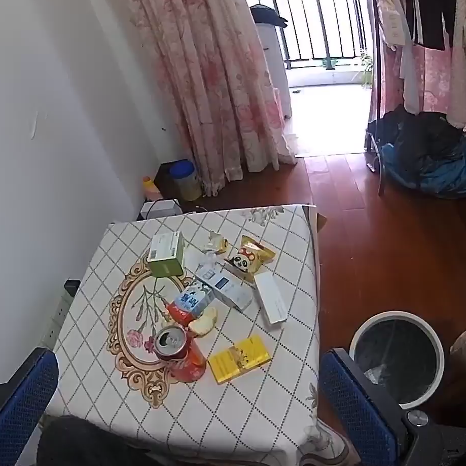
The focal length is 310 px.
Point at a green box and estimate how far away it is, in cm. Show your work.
Location: (167, 252)
Opposite edges: (166, 233), (166, 277)
Size in the image = 277 - 233 = 44 px
Physical size ≈ 10.1 cm
Depth = focal length · physical size / size in the image = 310 · 10.1 / 44 = 71.2 cm
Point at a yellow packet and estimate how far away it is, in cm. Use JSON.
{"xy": [239, 357], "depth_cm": 51.4}
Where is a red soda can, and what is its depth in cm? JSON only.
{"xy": [180, 353], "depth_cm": 44.8}
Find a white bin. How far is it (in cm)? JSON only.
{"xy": [397, 359], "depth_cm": 68.8}
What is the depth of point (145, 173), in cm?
162.3
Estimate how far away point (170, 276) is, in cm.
70.1
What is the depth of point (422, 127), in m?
0.998
